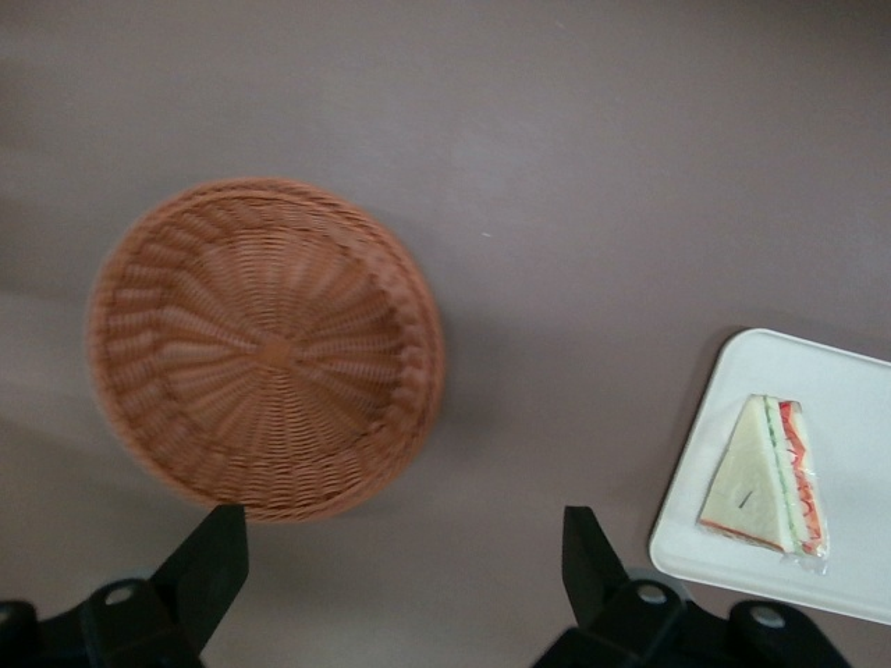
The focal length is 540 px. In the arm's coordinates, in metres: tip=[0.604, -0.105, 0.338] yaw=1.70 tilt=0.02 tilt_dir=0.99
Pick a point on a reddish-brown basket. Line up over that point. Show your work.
Reddish-brown basket: pixel (263, 350)
Going straight down, the gripper lands at: (426, 343)
Error right in the image ≈ -0.146 m
Error up in the image ≈ -0.011 m
Image right, in the arm's axes = (cos(yaw), sin(yaw)) = (cos(1.70), sin(1.70)) = (-0.129, 0.992)
Image up, in the arm's axes = (-sin(yaw), cos(yaw)) = (-0.992, -0.129)
Move = error right × image right + error up × image up = -0.146 × (-0.129, 0.992) + (-0.011) × (-0.992, -0.129) = (0.030, -0.143) m
New position = tip + move = (0.604, -0.105) + (0.030, -0.143) = (0.634, -0.248) m
Distance to move = √(0.030² + (-0.143)²) = 0.146 m
Lined up before the move (within 0.02 m)? 0.146 ≥ 0.02, so no
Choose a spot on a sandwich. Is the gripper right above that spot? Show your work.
Sandwich: pixel (765, 476)
Going straight down, the gripper lands at: (426, 343)
Error right in the image ≈ 0.296 m
Error up in the image ≈ -0.124 m
Image right, in the arm's axes = (cos(yaw), sin(yaw)) = (cos(1.70), sin(1.70)) = (-0.129, 0.992)
Image up, in the arm's axes = (-sin(yaw), cos(yaw)) = (-0.992, -0.129)
Move = error right × image right + error up × image up = 0.296 × (-0.129, 0.992) + (-0.124) × (-0.992, -0.129) = (0.085, 0.310) m
New position = tip + move = (0.604, -0.105) + (0.085, 0.310) = (0.689, 0.205) m
Distance to move = √(0.085² + 0.310²) = 0.321 m
Lined up (within 0.02 m)? 0.321 ≥ 0.02, so no
